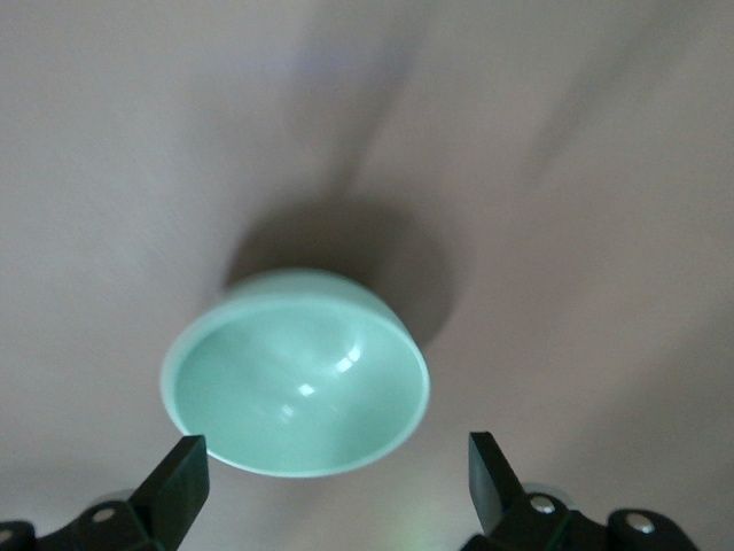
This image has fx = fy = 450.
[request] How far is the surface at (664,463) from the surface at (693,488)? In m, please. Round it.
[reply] 0.06 m
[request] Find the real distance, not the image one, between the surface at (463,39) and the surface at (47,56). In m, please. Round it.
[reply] 0.18 m
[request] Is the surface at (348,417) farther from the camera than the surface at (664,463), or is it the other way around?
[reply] the surface at (664,463)
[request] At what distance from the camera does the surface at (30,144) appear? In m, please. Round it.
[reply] 0.20 m
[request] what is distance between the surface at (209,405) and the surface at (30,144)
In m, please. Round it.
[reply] 0.15 m
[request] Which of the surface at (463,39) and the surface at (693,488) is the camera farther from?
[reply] the surface at (693,488)
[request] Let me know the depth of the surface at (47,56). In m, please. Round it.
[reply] 0.19 m
